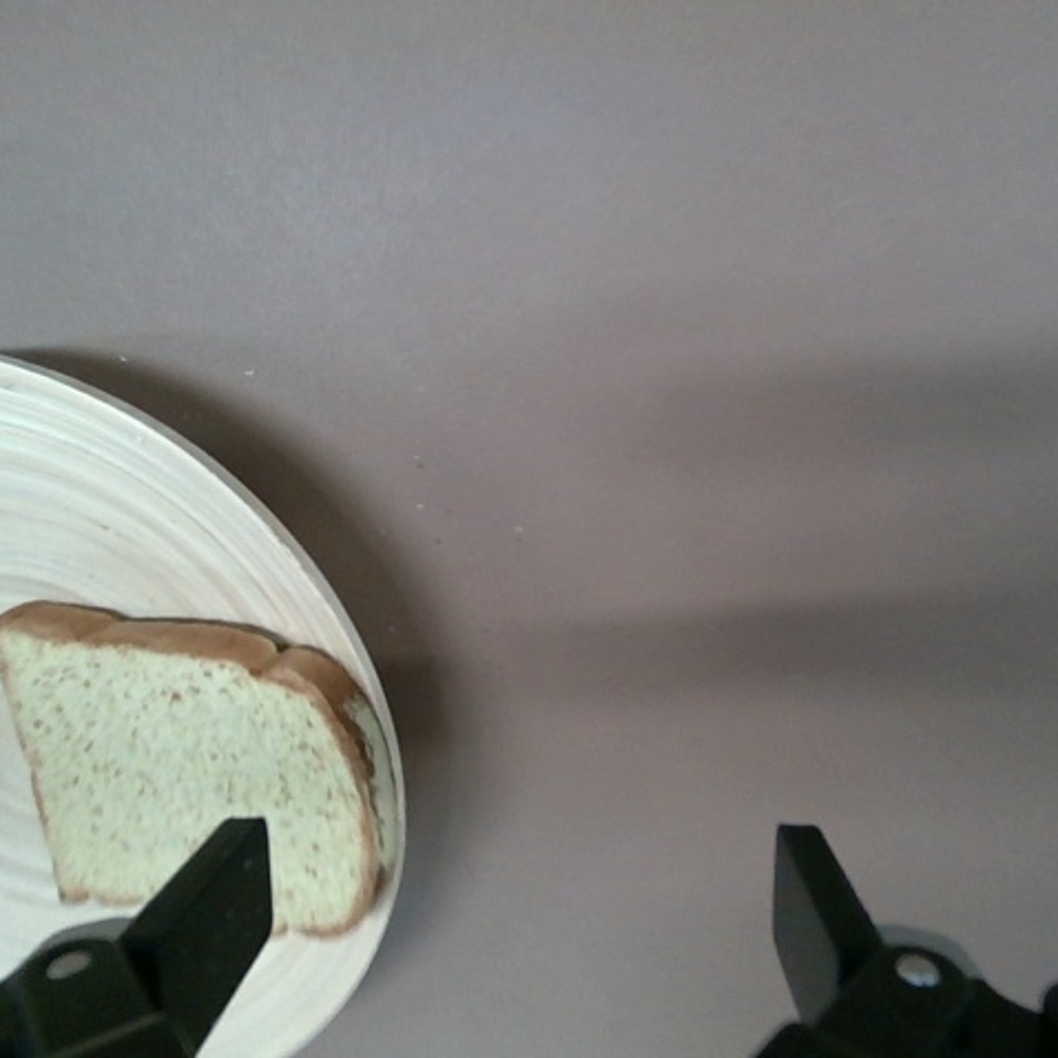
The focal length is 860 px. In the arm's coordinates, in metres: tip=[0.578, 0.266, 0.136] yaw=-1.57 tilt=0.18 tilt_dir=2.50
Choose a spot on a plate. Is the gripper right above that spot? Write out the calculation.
Plate: at (21, 483)
Going straight down, the gripper lands at: (592, 604)
Error right in the image ≈ -0.181 m
Error up in the image ≈ 0.046 m
Image right, in the arm's axes = (cos(yaw), sin(yaw)) = (cos(-1.57), sin(-1.57)) = (0.001, -1.000)
Image up, in the arm's axes = (-sin(yaw), cos(yaw)) = (1.000, 0.001)
Move = error right × image right + error up × image up = -0.181 × (0.001, -1.000) + 0.046 × (1.000, 0.001) = (0.046, 0.181) m
Goal = tip + move = (0.578, 0.266) + (0.046, 0.181) = (0.624, 0.447) m
Length of the move = √(0.046² + 0.181²) = 0.187 m
Lined up (within 0.02 m)? 0.187 ≥ 0.02, so no
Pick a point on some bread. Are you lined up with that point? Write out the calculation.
Bread: at (160, 727)
Going straight down, the gripper lands at: (592, 604)
Error right in the image ≈ -0.137 m
Error up in the image ≈ -0.032 m
Image right, in the arm's axes = (cos(yaw), sin(yaw)) = (cos(-1.57), sin(-1.57)) = (0.001, -1.000)
Image up, in the arm's axes = (-sin(yaw), cos(yaw)) = (1.000, 0.001)
Move = error right × image right + error up × image up = -0.137 × (0.001, -1.000) + (-0.032) × (1.000, 0.001) = (-0.032, 0.137) m
Goal = tip + move = (0.578, 0.266) + (-0.032, 0.137) = (0.546, 0.403) m
Length of the move = √((-0.032)² + 0.137²) = 0.141 m
Lined up (within 0.02 m)? 0.141 ≥ 0.02, so no
